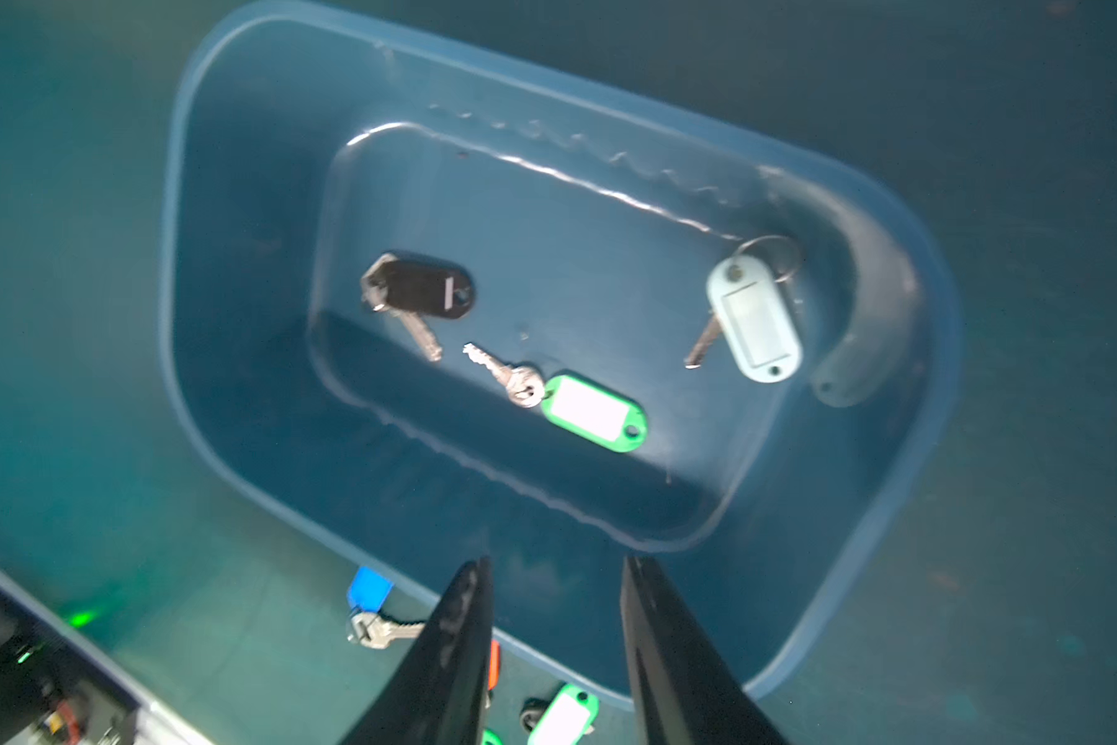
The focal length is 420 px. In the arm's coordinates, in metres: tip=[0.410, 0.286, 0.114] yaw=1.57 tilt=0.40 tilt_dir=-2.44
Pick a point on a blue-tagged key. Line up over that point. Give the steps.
Blue-tagged key: pixel (369, 591)
Where the gripper would land: (617, 444)
Error right in the picture ≈ -0.143 m
Error up in the picture ≈ -0.101 m
Picture right, in the arm's axes = (cos(yaw), sin(yaw)) = (cos(1.57), sin(1.57)) = (0.001, 1.000)
Picture up, in the arm's axes = (-sin(yaw), cos(yaw)) = (-1.000, 0.001)
Move = error right × picture right + error up × picture up = -0.143 × (0.001, 1.000) + (-0.101) × (-1.000, 0.001) = (0.101, -0.143) m
New position = tip + move = (0.410, 0.286) + (0.101, -0.143) = (0.511, 0.143) m
Length of the move = √(0.101² + (-0.143)²) = 0.175 m
Already lined up (within 0.02 m)? 0.175 ≥ 0.02, so no
